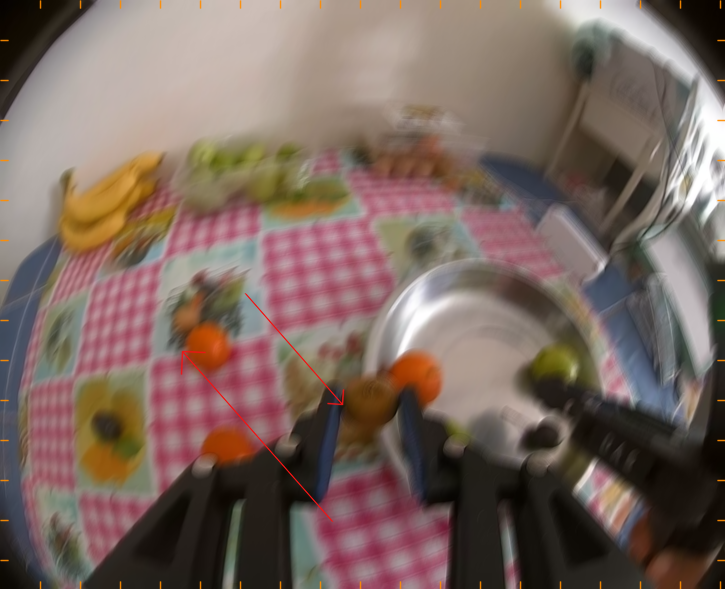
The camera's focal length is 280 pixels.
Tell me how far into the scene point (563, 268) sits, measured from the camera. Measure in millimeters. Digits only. 314
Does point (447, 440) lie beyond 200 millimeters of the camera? nope
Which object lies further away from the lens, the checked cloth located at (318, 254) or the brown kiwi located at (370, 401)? checked cloth
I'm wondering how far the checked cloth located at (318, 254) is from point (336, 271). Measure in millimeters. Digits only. 29
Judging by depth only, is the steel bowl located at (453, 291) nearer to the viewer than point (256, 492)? nope
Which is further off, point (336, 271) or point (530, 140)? point (530, 140)
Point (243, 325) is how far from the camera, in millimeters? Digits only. 227
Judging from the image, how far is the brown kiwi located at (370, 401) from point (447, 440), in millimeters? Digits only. 43
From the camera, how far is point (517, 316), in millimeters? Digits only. 256
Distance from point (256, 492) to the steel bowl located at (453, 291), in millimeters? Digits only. 235
